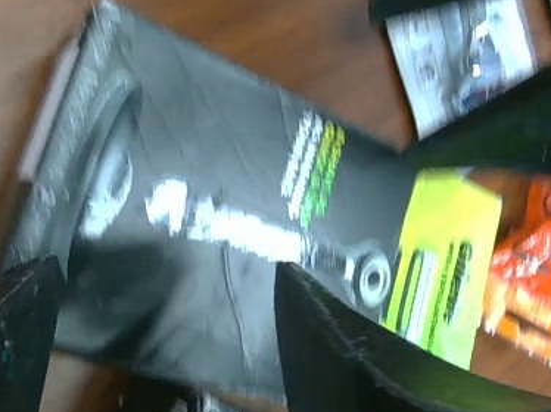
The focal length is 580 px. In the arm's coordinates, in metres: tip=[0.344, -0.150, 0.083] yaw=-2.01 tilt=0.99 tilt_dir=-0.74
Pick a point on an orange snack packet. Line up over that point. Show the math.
Orange snack packet: at (548, 275)
Going straight down, the gripper lands at: (141, 268)
Offset right in the image: about 0.227 m
Offset up in the image: about -0.012 m
Image right, in the arm's axes = (cos(yaw), sin(yaw)) = (cos(-2.01), sin(-2.01)) = (-0.425, -0.905)
Image up, in the arm's axes = (-sin(yaw), cos(yaw)) = (0.905, -0.425)
Move = offset right * image right + offset up * image up = 0.227 * (-0.425, -0.905) + (-0.012) * (0.905, -0.425) = (-0.107, -0.200) m
Target = tip + move = (0.344, -0.150) + (-0.107, -0.200) = (0.237, -0.350) m
Length of the move = sqrt((-0.107)^2 + (-0.200)^2) = 0.227 m
Already lined up (within 0.02 m)? 0.227 >= 0.02, so no
